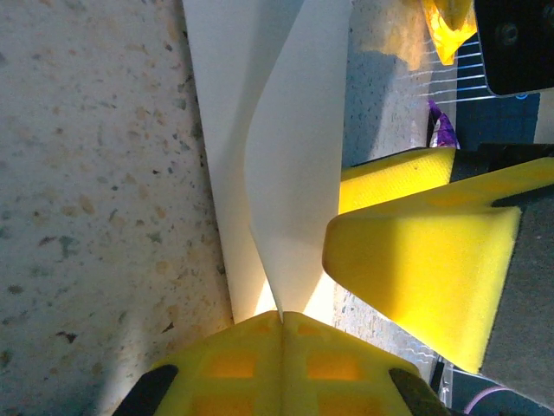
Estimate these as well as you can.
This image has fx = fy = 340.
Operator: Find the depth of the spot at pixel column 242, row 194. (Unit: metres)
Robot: 0.092
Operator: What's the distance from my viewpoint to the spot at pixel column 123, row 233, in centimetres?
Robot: 6.4
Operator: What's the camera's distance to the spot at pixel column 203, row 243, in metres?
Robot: 0.082
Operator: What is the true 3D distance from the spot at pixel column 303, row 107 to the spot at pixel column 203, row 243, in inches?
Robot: 2.4
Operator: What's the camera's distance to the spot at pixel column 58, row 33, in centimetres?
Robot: 5.3
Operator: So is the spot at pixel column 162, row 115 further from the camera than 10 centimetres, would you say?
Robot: nope
